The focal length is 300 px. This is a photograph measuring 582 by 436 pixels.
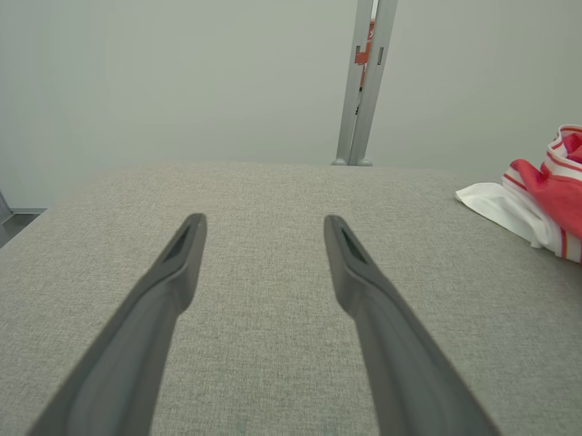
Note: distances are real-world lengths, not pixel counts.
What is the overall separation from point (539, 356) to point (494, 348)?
2.9cm

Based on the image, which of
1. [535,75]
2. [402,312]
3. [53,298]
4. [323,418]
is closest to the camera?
[402,312]

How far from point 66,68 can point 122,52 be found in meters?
0.14

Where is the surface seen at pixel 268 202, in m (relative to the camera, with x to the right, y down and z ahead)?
(-0.025, -0.018, 0.337)

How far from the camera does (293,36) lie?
0.61 m

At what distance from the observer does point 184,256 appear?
0.269 ft

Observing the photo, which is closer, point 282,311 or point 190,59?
point 282,311

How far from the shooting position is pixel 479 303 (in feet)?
0.79

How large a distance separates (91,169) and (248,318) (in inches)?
29.68

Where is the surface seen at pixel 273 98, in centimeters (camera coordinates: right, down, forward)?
(-4.1, -27.8, 67.7)

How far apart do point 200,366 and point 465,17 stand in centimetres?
77.6

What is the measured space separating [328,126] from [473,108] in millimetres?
331

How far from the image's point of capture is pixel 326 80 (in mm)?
664

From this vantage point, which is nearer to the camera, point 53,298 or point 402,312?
point 402,312

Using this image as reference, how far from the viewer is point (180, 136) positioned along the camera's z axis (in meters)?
0.71

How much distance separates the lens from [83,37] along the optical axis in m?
0.56

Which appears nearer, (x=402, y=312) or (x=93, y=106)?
(x=402, y=312)

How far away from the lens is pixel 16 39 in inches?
21.45

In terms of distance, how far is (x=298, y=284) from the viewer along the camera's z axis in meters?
0.24

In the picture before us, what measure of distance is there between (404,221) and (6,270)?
0.39m

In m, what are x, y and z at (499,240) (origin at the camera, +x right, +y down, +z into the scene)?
(0.200, 0.021, 0.305)

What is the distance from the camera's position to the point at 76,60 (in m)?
0.59

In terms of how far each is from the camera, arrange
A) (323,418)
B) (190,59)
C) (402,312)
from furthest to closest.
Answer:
(190,59) → (323,418) → (402,312)
